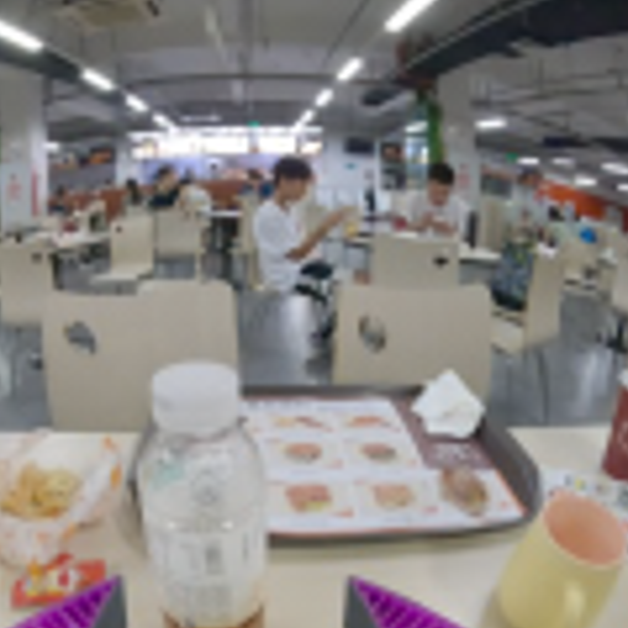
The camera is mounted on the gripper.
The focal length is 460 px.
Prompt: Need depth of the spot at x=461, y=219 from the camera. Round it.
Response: Looks like 274 cm.

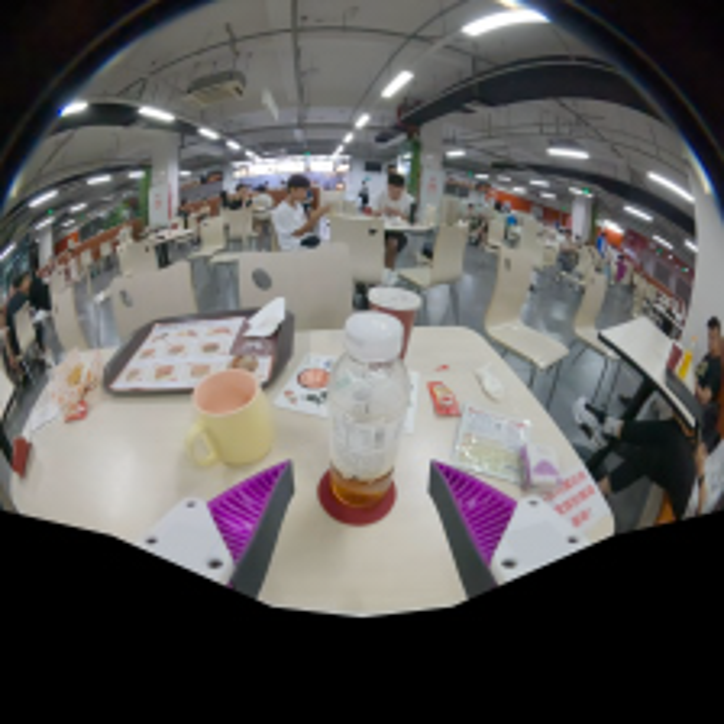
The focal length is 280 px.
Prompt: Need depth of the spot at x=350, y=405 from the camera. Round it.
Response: Looks like 20 cm.

